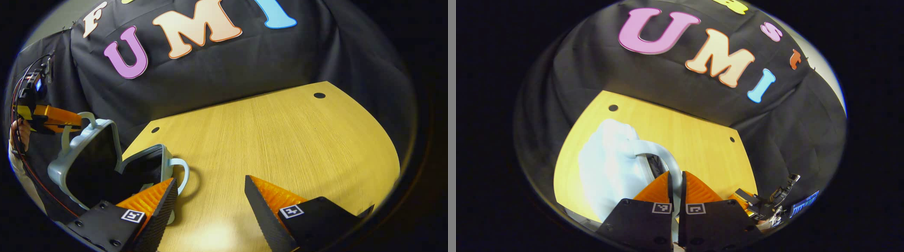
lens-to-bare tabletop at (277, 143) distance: 39 centimeters
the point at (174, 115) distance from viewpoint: 78 centimeters
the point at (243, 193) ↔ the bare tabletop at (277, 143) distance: 19 centimeters
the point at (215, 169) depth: 38 centimeters
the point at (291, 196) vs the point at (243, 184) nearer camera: The point at (291, 196)
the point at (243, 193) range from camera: 28 centimeters
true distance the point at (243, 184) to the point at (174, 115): 63 centimeters
